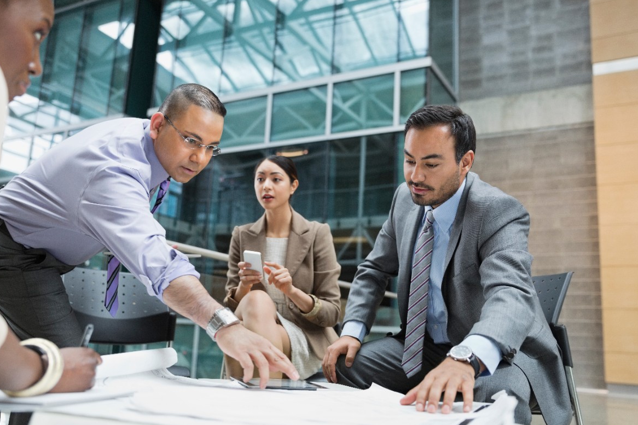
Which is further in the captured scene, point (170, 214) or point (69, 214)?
point (170, 214)

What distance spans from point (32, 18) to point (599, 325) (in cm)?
650

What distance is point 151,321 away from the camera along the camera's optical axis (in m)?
2.33

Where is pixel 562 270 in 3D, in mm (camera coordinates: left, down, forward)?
(-2914, 693, 6170)

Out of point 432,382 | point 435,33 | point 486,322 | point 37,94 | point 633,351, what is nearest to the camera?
point 432,382

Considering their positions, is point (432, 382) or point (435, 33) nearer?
point (432, 382)

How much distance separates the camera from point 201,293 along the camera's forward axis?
111 cm

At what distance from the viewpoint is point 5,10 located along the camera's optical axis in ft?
2.23

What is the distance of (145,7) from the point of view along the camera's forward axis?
8.52m

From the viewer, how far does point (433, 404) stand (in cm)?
88

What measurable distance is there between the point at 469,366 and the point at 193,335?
2.86m

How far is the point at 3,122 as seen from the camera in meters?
0.57

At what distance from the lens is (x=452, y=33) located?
23.5ft

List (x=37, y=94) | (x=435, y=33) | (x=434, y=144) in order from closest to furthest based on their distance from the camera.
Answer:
(x=434, y=144) → (x=435, y=33) → (x=37, y=94)

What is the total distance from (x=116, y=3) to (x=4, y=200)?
8018 mm

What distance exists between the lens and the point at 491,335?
3.89 ft

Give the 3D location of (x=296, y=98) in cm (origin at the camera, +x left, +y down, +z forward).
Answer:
(30, -156, 704)

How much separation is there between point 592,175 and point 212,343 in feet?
16.4

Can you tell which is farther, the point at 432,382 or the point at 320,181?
the point at 320,181

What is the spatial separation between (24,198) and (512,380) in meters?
1.46

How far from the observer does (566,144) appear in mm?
6354

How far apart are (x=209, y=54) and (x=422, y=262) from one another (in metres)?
6.96

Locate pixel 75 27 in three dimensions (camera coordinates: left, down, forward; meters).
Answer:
(4.03, -3.07, 8.55)
